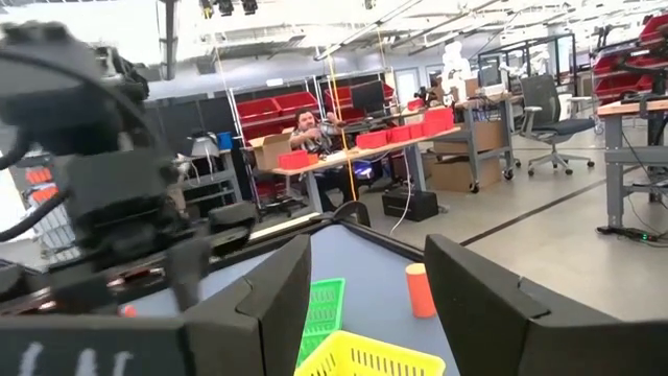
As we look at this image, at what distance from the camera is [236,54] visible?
14.848 ft

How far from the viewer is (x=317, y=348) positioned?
30.9 centimetres

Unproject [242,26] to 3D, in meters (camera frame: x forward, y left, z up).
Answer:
(4.311, 1.199, 2.094)

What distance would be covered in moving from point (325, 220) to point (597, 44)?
5293 mm

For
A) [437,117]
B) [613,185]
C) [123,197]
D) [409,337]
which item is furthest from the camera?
[437,117]

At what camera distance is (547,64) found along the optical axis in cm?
461.2

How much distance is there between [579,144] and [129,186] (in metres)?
4.817

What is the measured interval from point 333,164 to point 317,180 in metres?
0.560

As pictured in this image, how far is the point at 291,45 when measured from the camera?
4603mm

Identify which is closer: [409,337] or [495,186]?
[409,337]

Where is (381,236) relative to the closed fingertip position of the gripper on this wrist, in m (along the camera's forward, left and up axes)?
(0.539, -0.078, -0.072)

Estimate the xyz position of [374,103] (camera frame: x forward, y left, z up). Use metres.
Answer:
(3.927, -0.449, 0.995)

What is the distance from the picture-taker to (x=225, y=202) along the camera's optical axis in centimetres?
393.6

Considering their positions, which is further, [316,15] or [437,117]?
[316,15]

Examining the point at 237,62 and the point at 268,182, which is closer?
the point at 268,182

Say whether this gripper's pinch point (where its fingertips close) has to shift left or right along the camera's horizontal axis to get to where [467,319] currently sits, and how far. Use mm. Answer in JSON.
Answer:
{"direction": "right", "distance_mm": 20}

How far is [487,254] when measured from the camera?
2.194m

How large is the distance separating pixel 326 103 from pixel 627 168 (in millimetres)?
2926

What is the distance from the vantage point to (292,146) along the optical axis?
2821mm

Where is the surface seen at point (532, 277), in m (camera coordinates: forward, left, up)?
(1.842, -1.088, -0.485)

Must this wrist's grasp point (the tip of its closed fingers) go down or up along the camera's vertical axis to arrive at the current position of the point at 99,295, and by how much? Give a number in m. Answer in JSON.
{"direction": "down", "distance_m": 0.047}

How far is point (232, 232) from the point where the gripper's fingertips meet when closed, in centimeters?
18.6

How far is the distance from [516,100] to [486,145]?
685mm

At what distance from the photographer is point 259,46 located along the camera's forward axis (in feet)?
14.758

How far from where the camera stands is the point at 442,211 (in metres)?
3.150

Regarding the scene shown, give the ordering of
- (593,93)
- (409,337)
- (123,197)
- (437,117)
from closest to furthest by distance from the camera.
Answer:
(123,197) < (409,337) < (437,117) < (593,93)

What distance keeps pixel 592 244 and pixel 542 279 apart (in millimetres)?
546
